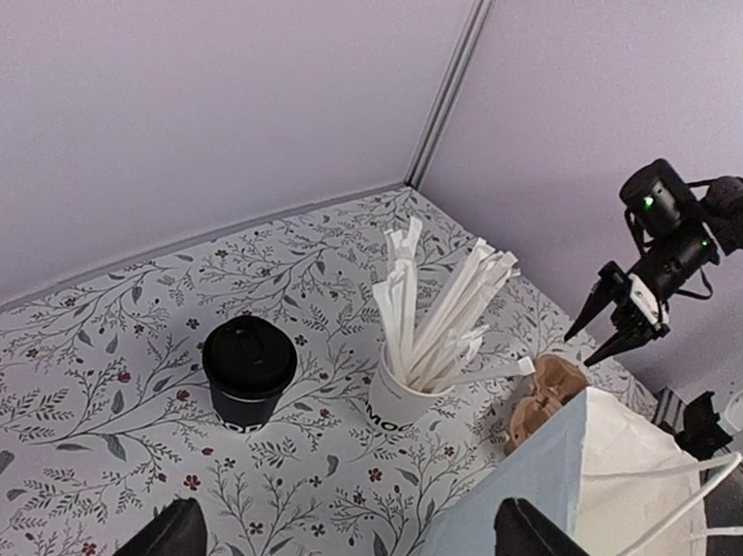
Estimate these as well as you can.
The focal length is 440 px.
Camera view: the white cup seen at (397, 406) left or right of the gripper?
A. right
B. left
A
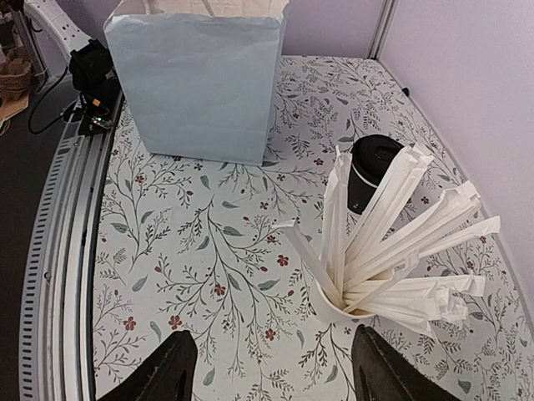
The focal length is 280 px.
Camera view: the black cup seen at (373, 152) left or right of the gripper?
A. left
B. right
B
